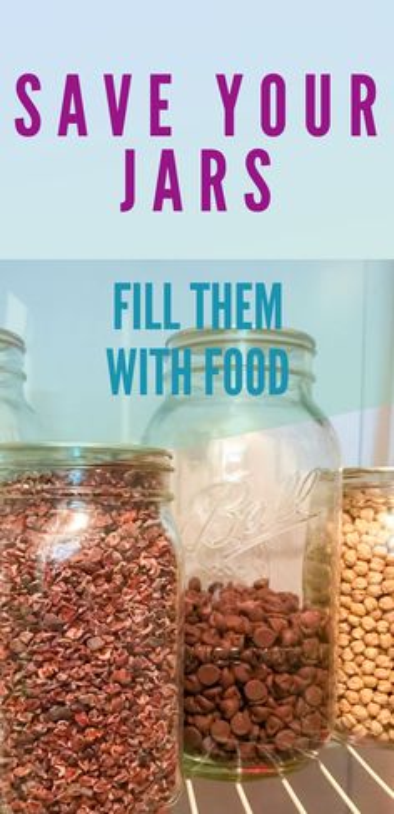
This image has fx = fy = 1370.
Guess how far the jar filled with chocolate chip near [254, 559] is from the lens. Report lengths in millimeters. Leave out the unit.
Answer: 757
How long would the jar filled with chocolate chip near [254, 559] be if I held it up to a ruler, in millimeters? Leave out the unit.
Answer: 245
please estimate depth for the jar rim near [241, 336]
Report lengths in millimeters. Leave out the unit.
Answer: 758
